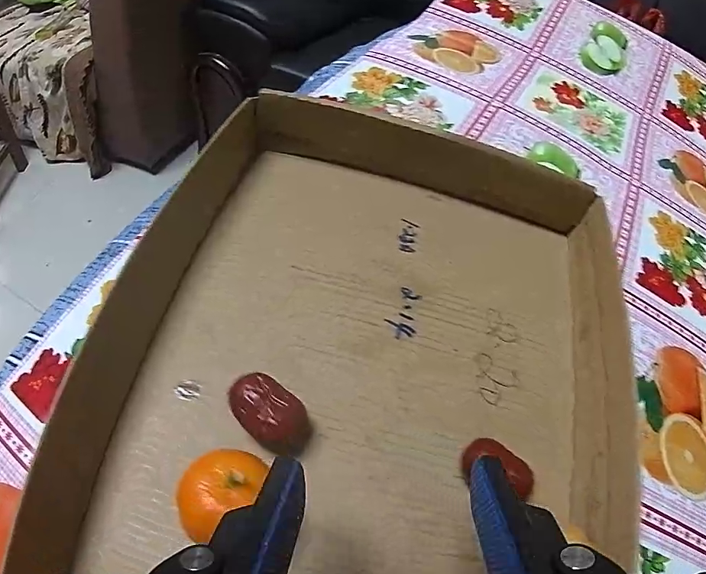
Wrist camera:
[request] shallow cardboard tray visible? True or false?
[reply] true
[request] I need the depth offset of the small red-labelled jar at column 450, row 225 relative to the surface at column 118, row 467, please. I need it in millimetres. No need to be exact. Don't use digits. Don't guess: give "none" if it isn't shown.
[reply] none
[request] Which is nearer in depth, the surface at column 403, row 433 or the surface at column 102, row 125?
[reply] the surface at column 403, row 433
